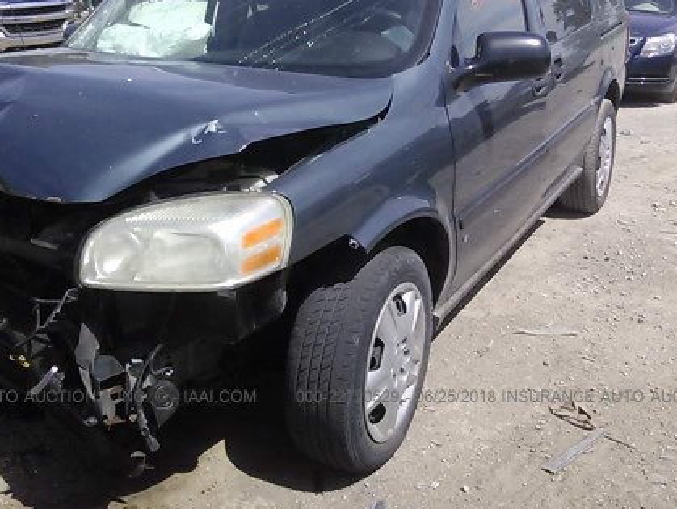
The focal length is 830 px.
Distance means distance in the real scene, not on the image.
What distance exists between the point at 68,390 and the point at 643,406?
7.88 feet

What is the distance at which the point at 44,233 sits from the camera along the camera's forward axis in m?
2.54

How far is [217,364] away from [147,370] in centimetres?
34

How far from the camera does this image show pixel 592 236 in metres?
5.63

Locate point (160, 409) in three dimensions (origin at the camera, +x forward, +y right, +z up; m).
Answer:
(2.42, -0.52, -0.45)

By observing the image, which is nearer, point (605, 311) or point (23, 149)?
point (23, 149)

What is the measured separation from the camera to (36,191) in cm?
235

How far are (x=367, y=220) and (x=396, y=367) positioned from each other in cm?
64

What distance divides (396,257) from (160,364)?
96 cm

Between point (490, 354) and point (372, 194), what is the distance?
5.09 feet

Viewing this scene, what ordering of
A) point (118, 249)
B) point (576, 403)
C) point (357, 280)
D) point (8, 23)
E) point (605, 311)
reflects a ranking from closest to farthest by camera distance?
point (118, 249) → point (357, 280) → point (576, 403) → point (605, 311) → point (8, 23)

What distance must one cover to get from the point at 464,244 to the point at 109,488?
170 cm

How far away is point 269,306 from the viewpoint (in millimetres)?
2470

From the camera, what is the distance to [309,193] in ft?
8.22

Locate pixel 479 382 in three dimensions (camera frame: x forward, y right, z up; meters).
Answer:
(3.78, 0.62, -0.56)

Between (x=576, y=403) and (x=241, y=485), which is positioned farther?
(x=576, y=403)

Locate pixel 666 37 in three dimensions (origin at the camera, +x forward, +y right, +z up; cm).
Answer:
(1037, 402, 267)

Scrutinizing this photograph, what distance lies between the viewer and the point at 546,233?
224 inches

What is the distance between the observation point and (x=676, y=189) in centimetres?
680

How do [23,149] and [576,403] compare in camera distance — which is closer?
[23,149]

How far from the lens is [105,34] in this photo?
3848 millimetres

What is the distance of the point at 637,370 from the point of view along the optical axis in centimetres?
392

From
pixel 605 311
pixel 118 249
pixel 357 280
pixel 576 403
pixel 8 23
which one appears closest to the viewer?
pixel 118 249
